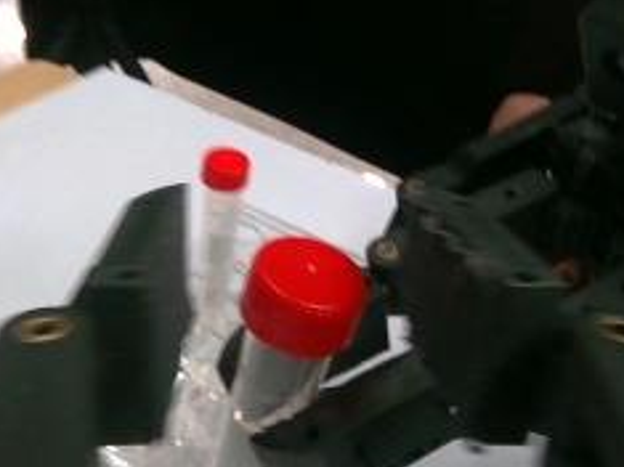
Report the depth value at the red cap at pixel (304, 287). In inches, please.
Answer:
About 3.8 inches
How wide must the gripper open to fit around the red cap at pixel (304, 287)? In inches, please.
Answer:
About 0.8 inches
